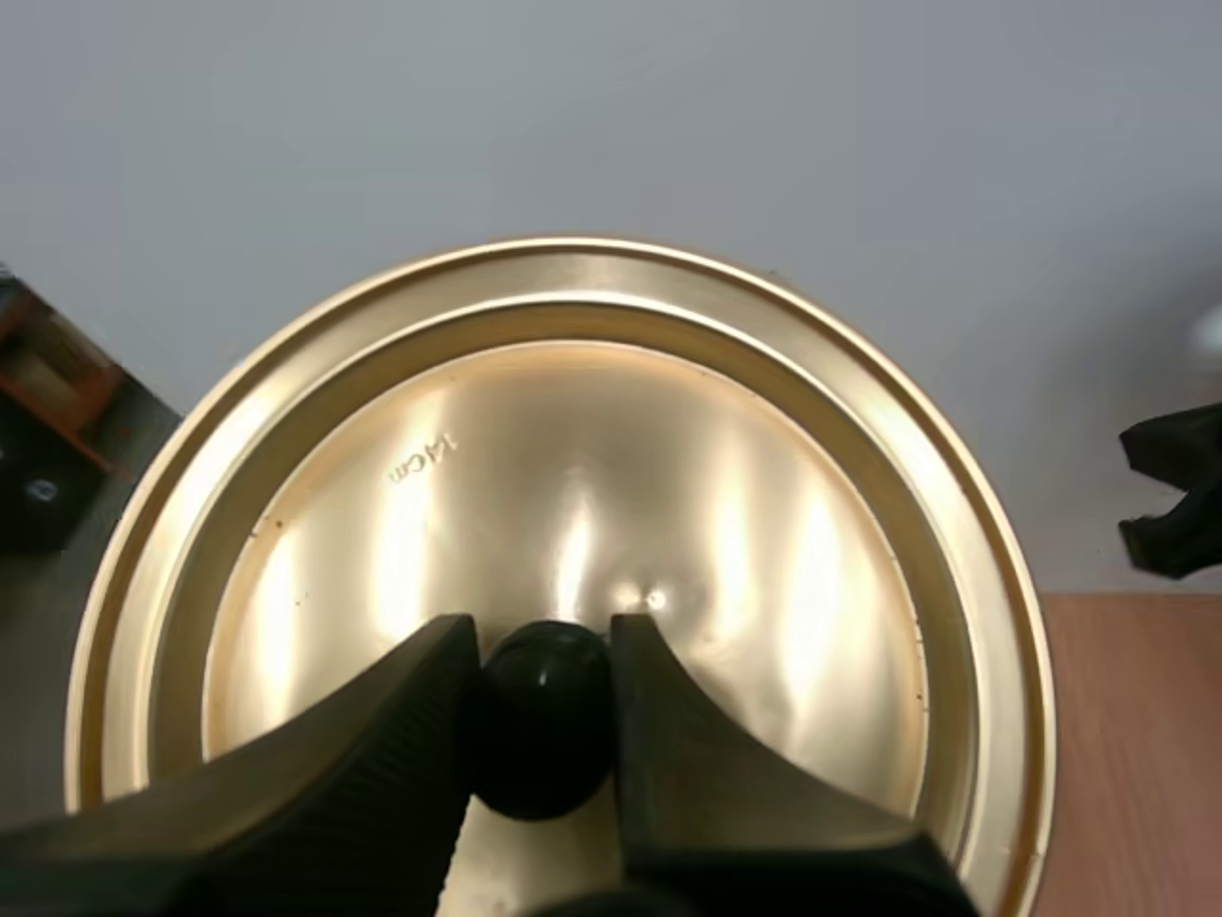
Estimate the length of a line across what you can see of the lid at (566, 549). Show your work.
Actual span: about 15.9 cm
Endpoints: (135, 500), (1036, 603)
Span in pixels = sqrt((1036 - 135)^2 + (603 - 500)^2) = 907 px
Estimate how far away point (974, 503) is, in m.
0.131
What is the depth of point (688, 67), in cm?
25.6
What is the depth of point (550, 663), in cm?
11.6
